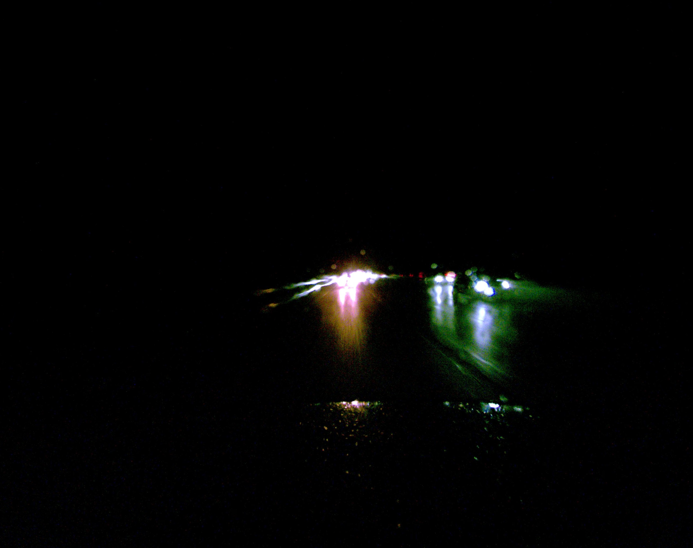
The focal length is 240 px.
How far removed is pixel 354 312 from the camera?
10601mm

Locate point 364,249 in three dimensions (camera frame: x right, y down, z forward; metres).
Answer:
(0.22, -0.36, 3.24)

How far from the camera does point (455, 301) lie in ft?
43.0

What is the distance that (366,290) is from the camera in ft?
77.6

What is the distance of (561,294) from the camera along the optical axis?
14541 millimetres

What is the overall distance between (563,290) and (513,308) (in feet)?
32.4

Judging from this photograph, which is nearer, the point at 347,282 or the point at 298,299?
the point at 298,299

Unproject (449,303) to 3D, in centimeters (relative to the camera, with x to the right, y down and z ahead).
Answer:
(526, 136, 1256)

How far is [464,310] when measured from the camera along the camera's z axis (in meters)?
10.3

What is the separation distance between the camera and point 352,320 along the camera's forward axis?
350 inches

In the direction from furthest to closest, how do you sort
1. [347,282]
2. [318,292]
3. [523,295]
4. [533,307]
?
1. [347,282]
2. [318,292]
3. [523,295]
4. [533,307]

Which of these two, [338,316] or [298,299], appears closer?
[338,316]

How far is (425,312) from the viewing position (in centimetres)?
1004

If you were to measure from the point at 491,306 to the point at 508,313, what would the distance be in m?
1.84

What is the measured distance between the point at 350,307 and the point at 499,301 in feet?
25.6

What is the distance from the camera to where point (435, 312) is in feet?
32.2

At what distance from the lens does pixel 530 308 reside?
10147 millimetres

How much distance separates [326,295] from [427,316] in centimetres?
1203

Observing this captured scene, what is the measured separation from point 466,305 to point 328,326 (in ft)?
23.3

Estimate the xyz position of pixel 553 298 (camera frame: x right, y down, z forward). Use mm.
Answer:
(10980, 1171, 13023)

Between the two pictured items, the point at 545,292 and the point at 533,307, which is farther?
the point at 545,292

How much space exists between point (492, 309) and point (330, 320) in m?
6.78

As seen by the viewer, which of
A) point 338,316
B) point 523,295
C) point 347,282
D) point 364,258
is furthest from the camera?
point 347,282
